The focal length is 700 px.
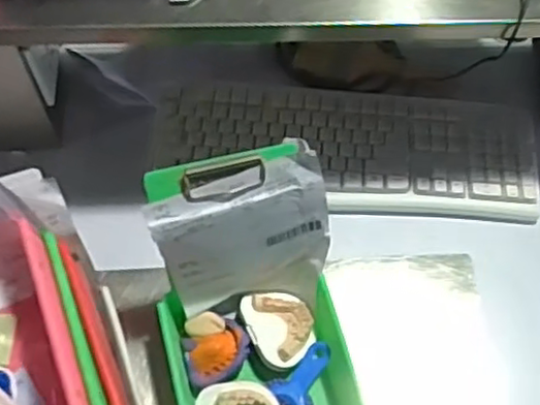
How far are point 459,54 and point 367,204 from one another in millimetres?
226

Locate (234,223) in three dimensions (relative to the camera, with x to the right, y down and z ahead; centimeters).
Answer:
(-2.9, 1.7, 58.1)

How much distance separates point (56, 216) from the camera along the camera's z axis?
1.857 ft

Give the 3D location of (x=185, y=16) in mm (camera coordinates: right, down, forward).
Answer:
(-69, -152, 579)

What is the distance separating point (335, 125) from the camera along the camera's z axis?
2.583 feet

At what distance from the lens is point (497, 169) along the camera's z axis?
2.493ft

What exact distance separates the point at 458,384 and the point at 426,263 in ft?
0.41

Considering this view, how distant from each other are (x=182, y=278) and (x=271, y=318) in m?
0.10

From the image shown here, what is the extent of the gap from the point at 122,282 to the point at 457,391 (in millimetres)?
350

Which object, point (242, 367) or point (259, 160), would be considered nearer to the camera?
point (259, 160)

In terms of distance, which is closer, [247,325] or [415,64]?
[247,325]

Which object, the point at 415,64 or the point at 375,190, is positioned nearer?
the point at 375,190

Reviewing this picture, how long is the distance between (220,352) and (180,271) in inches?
3.73

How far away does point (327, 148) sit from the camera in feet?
2.54

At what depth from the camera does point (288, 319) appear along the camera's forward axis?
26.24 inches

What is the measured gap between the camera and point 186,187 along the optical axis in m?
0.56

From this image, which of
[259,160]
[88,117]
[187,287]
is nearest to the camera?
[259,160]

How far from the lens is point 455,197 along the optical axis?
0.75 meters

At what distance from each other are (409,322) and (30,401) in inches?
14.69

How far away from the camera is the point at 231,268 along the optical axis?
62.8cm

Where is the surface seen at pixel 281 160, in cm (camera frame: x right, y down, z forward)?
(0.9, -3.4, 57.1)

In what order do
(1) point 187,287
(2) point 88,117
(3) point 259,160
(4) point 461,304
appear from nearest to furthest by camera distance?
1. (3) point 259,160
2. (1) point 187,287
3. (4) point 461,304
4. (2) point 88,117

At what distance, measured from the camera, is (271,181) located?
572 millimetres
